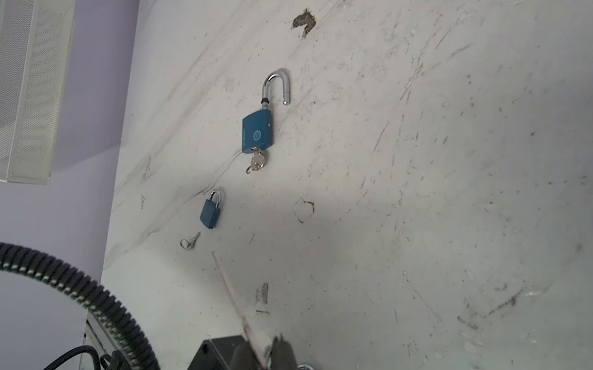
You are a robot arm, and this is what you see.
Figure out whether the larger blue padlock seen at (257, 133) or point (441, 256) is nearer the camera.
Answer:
point (441, 256)
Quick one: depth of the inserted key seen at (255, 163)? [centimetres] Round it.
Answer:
about 31 cm
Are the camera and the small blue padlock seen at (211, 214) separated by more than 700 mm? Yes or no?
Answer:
no
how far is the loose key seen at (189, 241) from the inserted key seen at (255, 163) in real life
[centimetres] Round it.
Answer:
about 16 cm
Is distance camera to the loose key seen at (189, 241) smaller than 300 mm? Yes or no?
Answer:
no
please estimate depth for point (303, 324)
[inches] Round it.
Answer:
about 10 in
